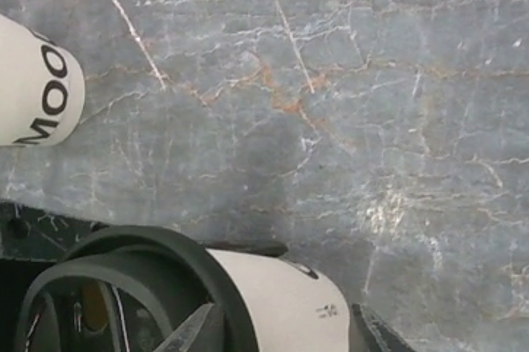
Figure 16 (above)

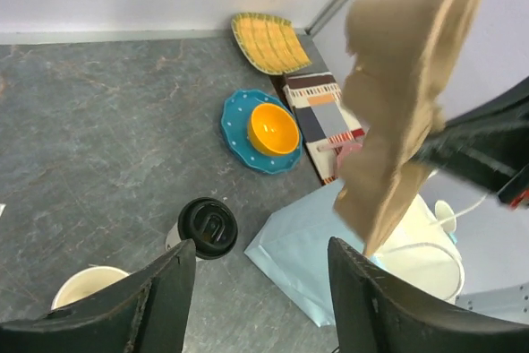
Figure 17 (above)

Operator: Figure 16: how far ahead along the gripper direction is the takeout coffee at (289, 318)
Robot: 0.023 m
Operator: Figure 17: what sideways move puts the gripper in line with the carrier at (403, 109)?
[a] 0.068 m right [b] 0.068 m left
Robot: a
